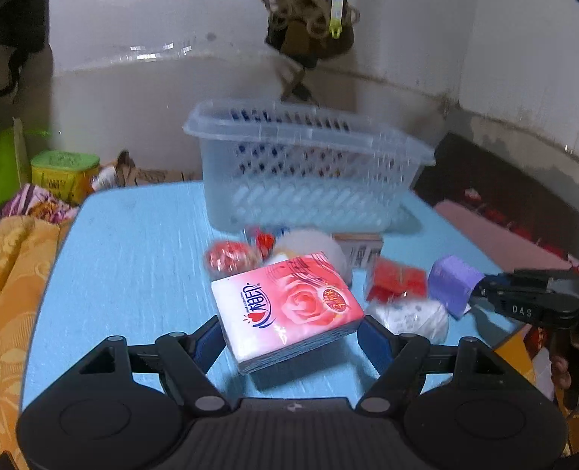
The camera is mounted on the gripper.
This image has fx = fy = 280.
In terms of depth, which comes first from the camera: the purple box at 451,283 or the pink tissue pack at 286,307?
The pink tissue pack
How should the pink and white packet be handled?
Hold it gently by its sides so the wrapping doesn't get crushed or torn.
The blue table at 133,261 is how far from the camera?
9.6 in
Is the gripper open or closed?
The gripper's black fingers are apart, so it isn't fully closed.
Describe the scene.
A blue table holds a large pale plastic bin with several small items in front of it, including red, white and grey ones. A pink and white packet is near the black gripper in the foreground. At the right, another black robotic hand is by a purple object.
